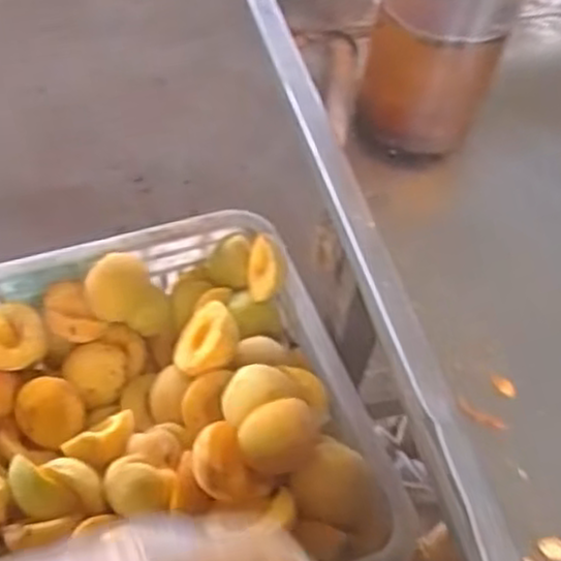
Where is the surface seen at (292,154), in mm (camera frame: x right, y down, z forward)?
(15, -188, 1165)

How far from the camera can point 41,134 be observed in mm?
1185

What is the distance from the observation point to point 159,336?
0.698 m

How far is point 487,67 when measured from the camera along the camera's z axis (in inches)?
23.11

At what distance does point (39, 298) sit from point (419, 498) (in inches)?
17.64

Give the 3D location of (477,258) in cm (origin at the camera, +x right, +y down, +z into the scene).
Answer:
(14.6, -1.6, 60.6)

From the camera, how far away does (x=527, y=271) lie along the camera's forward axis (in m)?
0.602

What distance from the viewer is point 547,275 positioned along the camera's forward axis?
1.977ft

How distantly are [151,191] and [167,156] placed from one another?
0.088m

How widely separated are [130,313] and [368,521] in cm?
26.5

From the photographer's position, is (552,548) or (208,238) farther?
(208,238)

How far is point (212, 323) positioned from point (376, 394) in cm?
23.5

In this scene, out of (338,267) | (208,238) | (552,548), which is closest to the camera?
(552,548)

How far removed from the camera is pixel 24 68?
134.0cm

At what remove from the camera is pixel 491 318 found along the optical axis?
0.574 metres

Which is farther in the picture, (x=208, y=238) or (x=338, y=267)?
(x=208, y=238)

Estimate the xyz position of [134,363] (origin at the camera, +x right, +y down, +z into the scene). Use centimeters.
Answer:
(-13.0, 7.3, 67.0)

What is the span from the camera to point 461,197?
62.9cm

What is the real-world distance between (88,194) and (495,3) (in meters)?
0.693

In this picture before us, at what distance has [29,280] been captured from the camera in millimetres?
676

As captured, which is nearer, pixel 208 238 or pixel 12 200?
pixel 208 238

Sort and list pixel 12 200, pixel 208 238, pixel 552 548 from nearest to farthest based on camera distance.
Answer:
1. pixel 552 548
2. pixel 208 238
3. pixel 12 200

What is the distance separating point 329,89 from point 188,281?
22.4 centimetres
